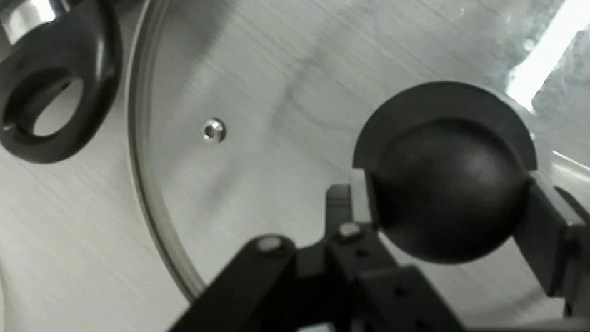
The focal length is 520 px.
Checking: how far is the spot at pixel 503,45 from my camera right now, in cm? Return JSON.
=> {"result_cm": 25.9}
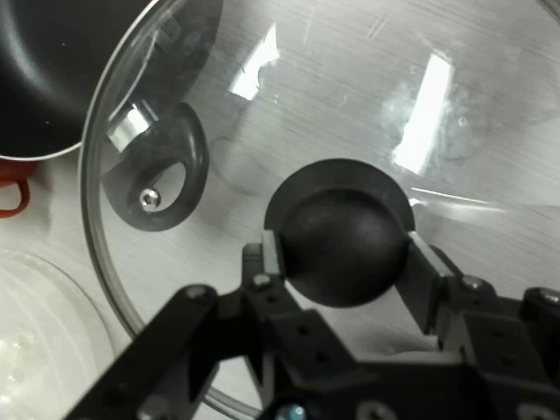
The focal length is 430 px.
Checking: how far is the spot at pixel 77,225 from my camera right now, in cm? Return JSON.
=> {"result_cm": 42.5}
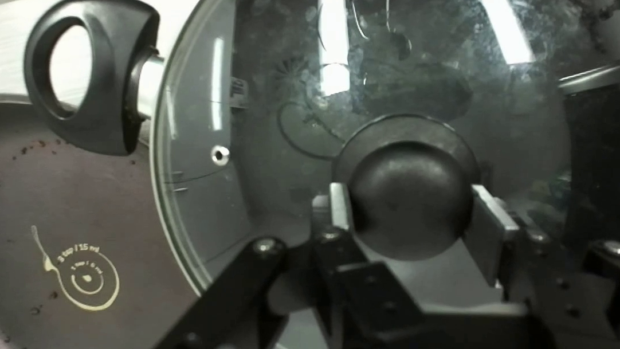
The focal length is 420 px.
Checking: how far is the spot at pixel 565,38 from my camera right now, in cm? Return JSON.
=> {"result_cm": 16.7}
